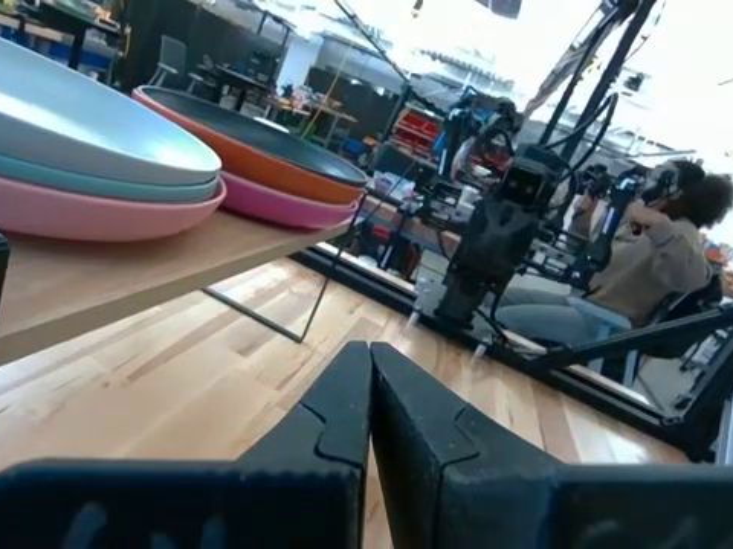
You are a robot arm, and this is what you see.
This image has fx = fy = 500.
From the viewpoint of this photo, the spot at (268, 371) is 47 centimetres away.
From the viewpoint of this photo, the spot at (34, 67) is 29 centimetres away.
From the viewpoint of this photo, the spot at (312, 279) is 76 centimetres away.
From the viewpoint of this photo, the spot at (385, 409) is 8 centimetres away.
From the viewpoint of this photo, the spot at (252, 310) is 58 centimetres away.
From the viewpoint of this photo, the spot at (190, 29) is 529 centimetres away.
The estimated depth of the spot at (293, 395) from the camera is 45 centimetres.
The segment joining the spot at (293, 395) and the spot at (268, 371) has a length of 4 centimetres.
